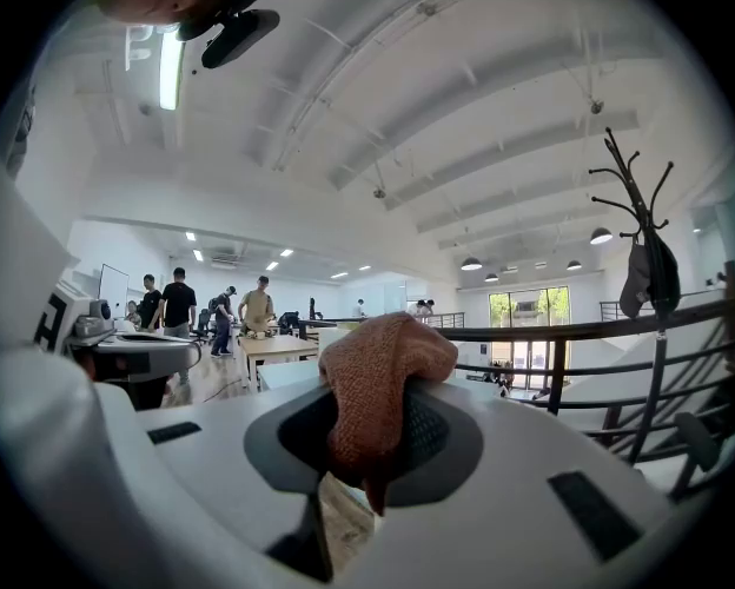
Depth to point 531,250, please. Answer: 414.6 cm
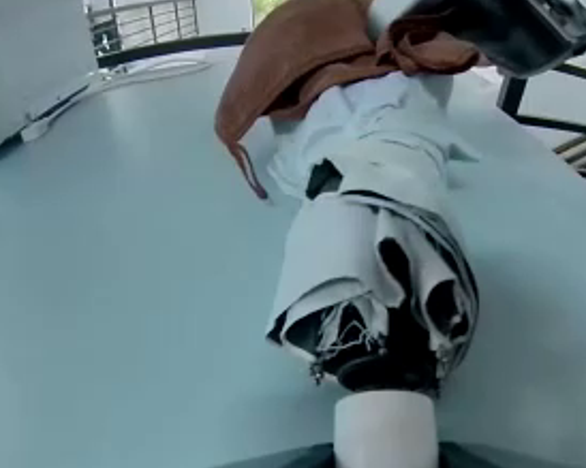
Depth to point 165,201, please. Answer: 24.5 cm
